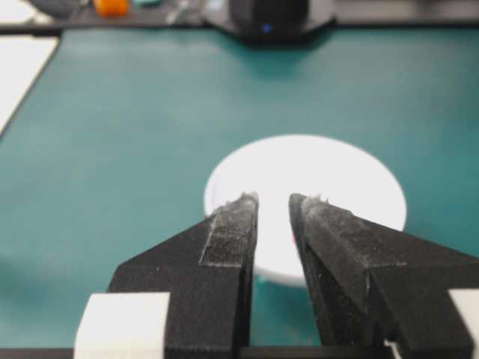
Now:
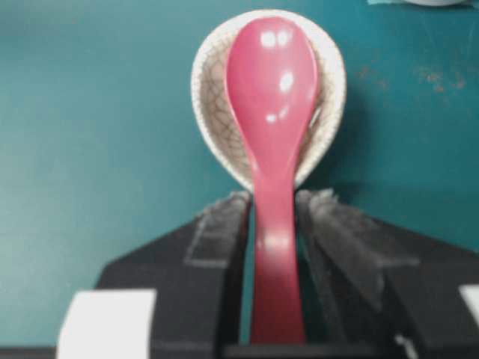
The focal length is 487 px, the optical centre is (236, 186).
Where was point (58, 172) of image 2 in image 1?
out of view
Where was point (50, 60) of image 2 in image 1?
[48, 316]
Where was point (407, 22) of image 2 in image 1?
[279, 287]
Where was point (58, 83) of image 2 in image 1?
[52, 333]
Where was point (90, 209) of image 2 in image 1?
out of view
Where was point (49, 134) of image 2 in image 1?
out of view
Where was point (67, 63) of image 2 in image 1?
[59, 318]
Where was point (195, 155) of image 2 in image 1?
out of view
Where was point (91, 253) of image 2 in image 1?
out of view
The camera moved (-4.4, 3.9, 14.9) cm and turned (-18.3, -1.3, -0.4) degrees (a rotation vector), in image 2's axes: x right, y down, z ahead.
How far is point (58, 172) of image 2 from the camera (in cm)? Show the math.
Same point in image 1: out of view, so can't triangulate
Depth by eye: about 21.0 cm
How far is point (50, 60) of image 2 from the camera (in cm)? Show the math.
Same point in image 1: (48, 316)
Lens distortion: small
With the camera's turn undone = (48, 316) rotated by (18.3, 1.3, 0.4) degrees = (66, 156)
Disparity in y = 156 - 60 = 96 px
Pixels from centre = 156 - 186 = -30 px
Depth = (focal length * move down - pixels from centre * move ahead) / disparity = (487 * 3.9 - (-30) * 14.9) / 96 = (1899.3 - (-447)) / 96 = 2346.3 / 96 = 24.4 cm
